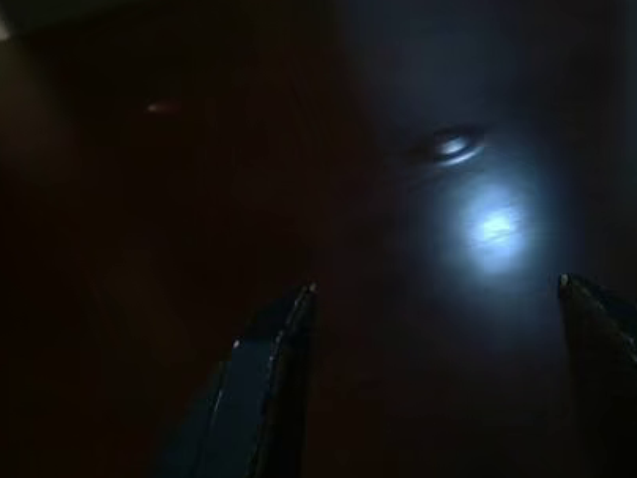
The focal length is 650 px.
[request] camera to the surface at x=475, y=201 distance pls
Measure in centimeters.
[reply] 26.6 cm or so.
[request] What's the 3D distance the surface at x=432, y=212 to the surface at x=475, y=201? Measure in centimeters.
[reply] It's about 1.9 cm.
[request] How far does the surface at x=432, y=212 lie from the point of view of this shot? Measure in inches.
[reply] The camera is 10.6 in from the surface at x=432, y=212.
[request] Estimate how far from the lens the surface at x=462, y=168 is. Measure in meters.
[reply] Somewhere near 0.286 m.
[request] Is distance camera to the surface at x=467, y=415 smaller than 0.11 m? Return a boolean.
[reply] False
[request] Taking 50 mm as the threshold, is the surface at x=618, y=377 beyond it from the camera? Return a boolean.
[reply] True
